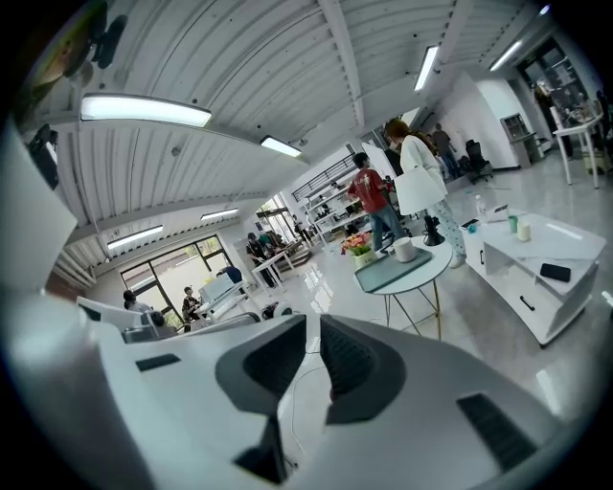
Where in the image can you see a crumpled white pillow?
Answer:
crumpled white pillow not visible
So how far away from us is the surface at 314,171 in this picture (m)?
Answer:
4.24
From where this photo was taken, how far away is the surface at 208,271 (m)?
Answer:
4.17
